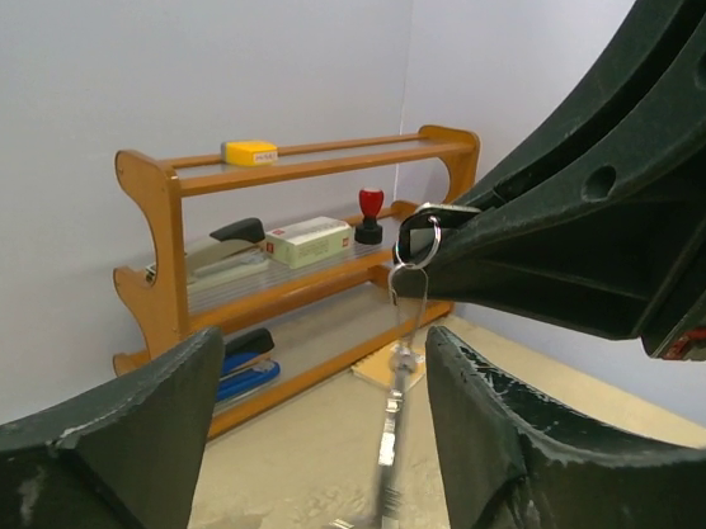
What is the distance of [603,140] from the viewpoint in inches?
4.67

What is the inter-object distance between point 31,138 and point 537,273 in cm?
53.6

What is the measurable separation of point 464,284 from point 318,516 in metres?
0.383

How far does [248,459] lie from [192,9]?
1.694 ft

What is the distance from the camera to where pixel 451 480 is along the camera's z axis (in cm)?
11.4

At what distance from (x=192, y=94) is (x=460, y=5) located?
444mm

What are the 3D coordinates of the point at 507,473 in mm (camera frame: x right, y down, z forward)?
(24, 33, 78)

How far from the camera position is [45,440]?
0.221 ft

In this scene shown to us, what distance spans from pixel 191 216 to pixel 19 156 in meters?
0.205

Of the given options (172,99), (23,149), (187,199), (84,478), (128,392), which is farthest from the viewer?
(187,199)

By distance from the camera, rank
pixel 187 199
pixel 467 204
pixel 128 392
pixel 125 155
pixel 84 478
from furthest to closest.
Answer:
pixel 187 199
pixel 125 155
pixel 467 204
pixel 128 392
pixel 84 478

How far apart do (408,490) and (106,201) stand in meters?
0.463

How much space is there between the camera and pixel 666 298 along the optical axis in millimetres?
139

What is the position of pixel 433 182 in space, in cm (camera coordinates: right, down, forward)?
(13.7, -14.1, 84.1)

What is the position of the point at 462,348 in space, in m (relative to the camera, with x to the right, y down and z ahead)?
(0.027, 0.021, 0.124)

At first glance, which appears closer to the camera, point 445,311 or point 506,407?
point 506,407

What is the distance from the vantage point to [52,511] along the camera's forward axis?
61 mm

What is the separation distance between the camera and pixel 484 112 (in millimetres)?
776

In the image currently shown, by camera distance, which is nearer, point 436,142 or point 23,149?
point 23,149

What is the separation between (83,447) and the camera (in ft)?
0.222

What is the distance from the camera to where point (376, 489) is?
0.494 metres

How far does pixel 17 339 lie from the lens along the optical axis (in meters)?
0.544

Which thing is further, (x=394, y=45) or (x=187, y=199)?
(x=394, y=45)
